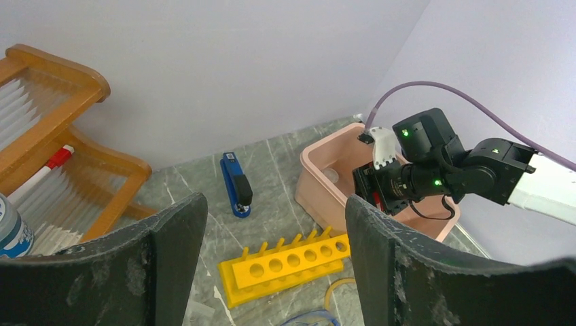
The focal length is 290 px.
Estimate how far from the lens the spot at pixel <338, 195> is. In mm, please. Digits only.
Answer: 519
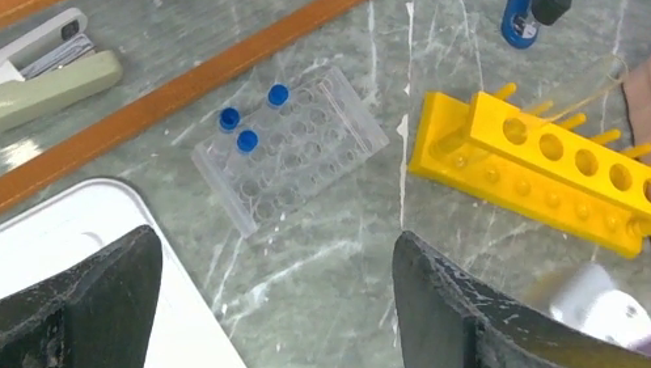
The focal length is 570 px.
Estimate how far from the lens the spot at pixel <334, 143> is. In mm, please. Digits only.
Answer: 470
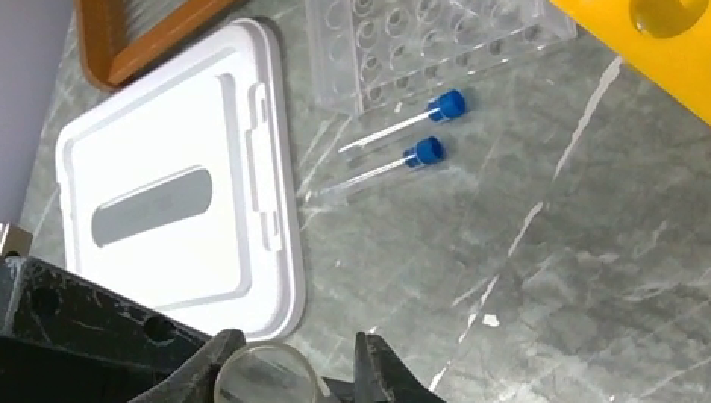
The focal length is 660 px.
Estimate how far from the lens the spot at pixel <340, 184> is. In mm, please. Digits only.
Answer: 399
